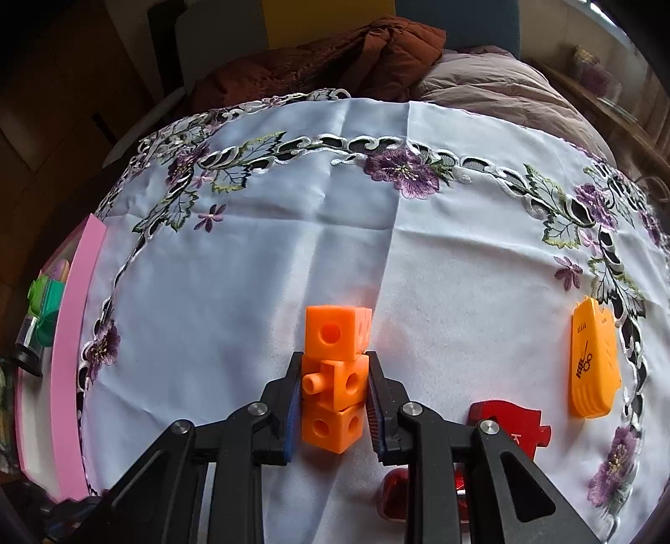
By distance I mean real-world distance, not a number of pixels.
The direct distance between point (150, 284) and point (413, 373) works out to 18.6 centimeters.
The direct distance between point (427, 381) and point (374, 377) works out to 3.4 centimeters.
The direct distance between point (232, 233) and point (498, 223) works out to 18.5 centimeters.
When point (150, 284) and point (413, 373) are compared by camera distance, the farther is point (150, 284).
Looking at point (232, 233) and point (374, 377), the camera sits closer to point (374, 377).
